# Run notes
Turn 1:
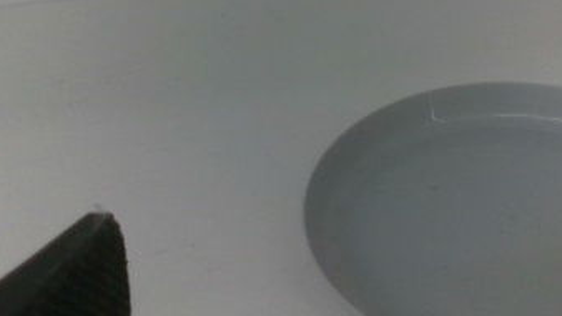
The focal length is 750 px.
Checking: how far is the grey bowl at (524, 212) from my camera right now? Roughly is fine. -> 36 cm
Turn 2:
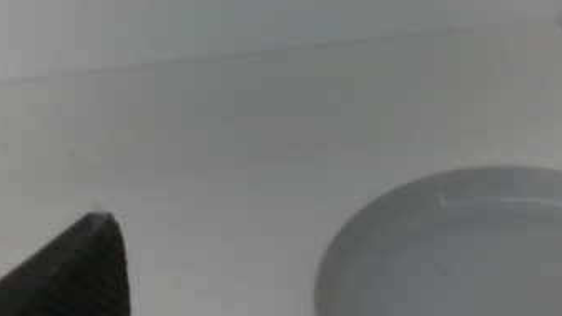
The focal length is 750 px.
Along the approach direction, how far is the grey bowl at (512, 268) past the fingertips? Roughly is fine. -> 22 cm
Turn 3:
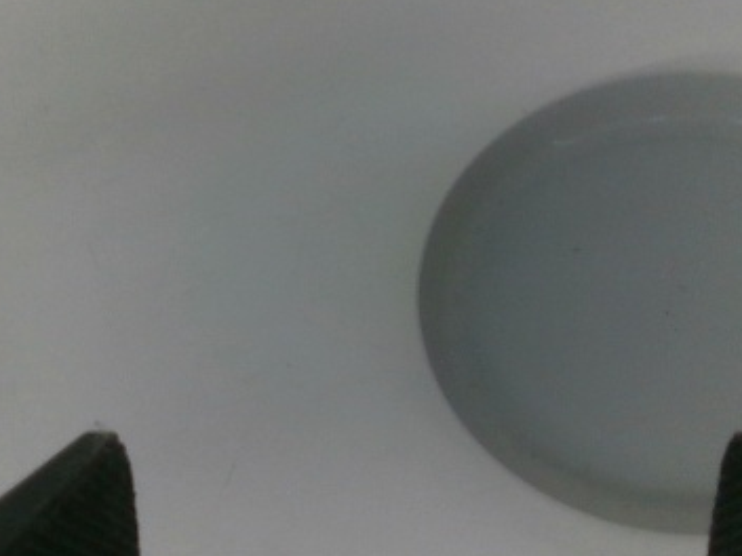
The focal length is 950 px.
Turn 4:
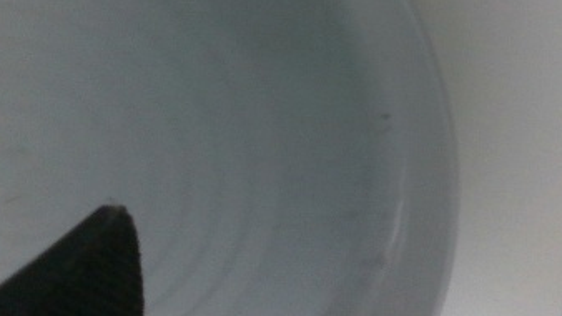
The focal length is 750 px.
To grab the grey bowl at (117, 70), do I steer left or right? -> left
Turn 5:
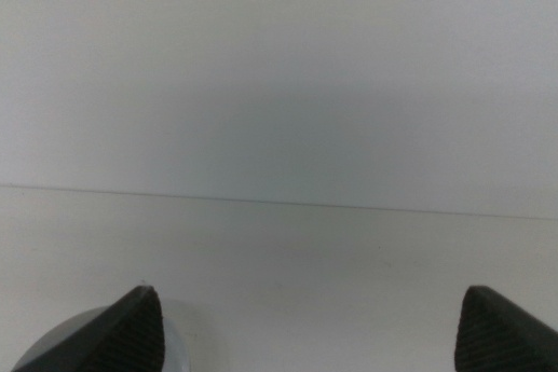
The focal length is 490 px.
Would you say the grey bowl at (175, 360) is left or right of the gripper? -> left
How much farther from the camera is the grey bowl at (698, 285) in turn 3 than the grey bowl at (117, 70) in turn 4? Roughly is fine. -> 19 cm
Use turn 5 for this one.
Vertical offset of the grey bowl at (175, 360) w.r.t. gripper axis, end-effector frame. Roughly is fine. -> down by 26 cm
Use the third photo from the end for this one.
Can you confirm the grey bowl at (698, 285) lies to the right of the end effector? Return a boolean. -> true
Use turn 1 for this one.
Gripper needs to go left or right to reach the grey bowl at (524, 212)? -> right
